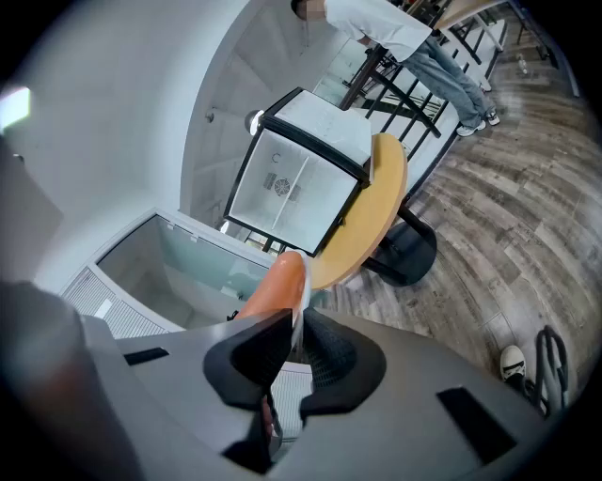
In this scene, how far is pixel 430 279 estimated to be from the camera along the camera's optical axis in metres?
0.71

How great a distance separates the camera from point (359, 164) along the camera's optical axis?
0.48 metres

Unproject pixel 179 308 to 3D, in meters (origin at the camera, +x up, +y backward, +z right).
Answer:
(-1.621, -2.489, -2.779)

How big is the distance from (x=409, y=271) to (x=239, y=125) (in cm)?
382.7

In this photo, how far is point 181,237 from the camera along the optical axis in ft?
4.55

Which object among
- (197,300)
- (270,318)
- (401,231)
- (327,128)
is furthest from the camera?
(197,300)

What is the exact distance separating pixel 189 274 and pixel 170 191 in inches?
47.69

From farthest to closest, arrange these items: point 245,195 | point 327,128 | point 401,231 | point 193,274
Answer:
point 193,274 → point 401,231 → point 245,195 → point 327,128

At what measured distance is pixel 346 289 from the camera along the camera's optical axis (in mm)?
1456

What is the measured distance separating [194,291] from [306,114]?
2806mm

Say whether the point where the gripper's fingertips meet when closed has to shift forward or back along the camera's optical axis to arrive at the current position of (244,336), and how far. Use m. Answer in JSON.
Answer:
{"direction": "back", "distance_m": 0.045}

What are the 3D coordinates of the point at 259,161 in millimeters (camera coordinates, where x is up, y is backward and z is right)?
(344, -572, -181)

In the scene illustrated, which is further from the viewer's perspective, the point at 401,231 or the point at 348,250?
the point at 401,231

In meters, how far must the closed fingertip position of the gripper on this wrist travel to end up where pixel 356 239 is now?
0.42

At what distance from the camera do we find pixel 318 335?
0.08 meters

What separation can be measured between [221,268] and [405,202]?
85.72 inches

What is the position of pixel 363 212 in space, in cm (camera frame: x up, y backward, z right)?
(9.5, -49.4, 23.5)

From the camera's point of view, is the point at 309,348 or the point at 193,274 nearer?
the point at 309,348

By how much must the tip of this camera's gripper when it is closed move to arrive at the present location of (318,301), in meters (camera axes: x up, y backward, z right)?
(-0.811, -1.745, 0.261)

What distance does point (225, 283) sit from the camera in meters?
1.80

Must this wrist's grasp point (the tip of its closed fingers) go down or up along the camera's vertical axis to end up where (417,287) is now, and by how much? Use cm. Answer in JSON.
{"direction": "down", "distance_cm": 28.4}

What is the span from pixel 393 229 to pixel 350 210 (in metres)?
0.89

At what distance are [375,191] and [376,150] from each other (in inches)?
10.71

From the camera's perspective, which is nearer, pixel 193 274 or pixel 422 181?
pixel 422 181

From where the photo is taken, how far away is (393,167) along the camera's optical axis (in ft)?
1.35

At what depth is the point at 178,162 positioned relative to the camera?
1.08 meters

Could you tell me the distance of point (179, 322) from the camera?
229.5 centimetres
